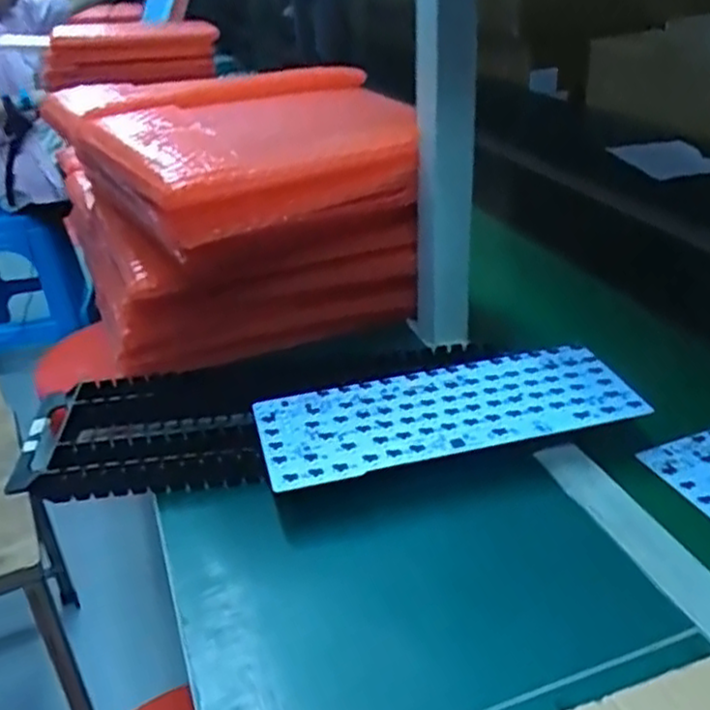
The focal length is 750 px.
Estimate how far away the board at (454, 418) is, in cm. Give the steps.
Edge pixels: (260, 450), (621, 377)
Real span: about 30.8 cm
Apparent span = sqrt((621 - 260)^2 + (450 - 377)^2) = 368 px
Distance = focal length * real span / apparent span = 750 * 30.8 / 368 = 62.8 cm
